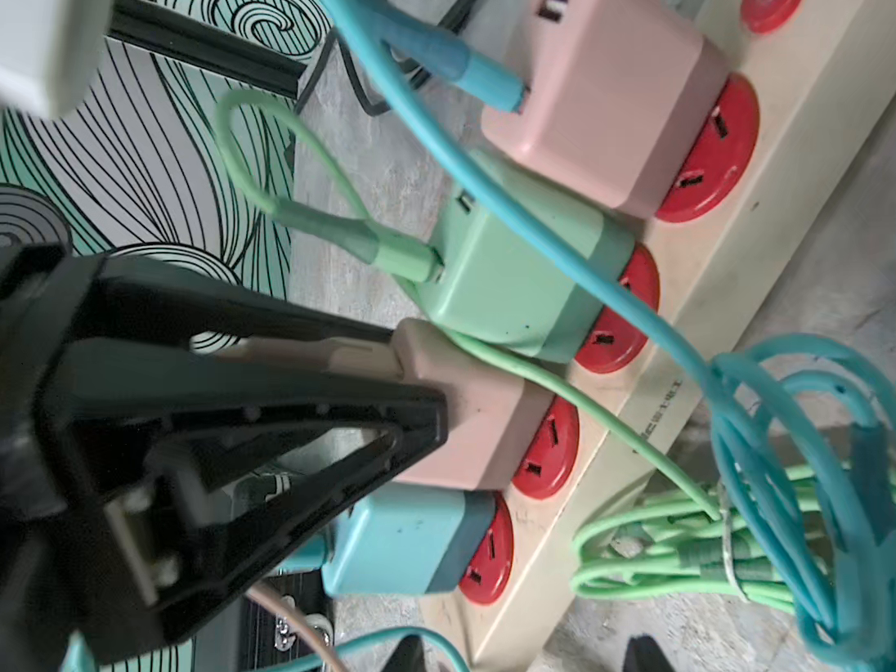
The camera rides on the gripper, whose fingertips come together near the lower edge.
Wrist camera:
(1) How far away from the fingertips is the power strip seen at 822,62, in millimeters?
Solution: 130 millimeters
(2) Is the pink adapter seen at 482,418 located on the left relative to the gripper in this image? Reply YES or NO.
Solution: YES
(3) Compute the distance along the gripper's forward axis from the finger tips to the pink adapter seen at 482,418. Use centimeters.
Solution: 7.7 centimeters
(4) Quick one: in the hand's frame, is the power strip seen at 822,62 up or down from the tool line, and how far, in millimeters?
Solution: up 87 millimeters
